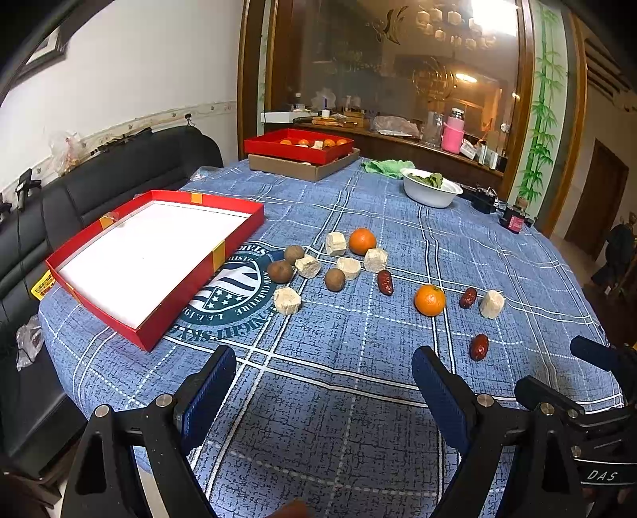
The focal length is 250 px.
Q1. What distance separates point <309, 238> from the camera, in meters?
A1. 0.332 m

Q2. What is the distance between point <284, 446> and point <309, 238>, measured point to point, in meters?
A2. 0.262 m

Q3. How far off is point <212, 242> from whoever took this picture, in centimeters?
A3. 29.9 cm

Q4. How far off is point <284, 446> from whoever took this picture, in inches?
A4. 5.0 in

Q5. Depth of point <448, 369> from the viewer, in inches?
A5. 7.2 in

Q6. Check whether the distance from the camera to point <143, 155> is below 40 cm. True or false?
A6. false

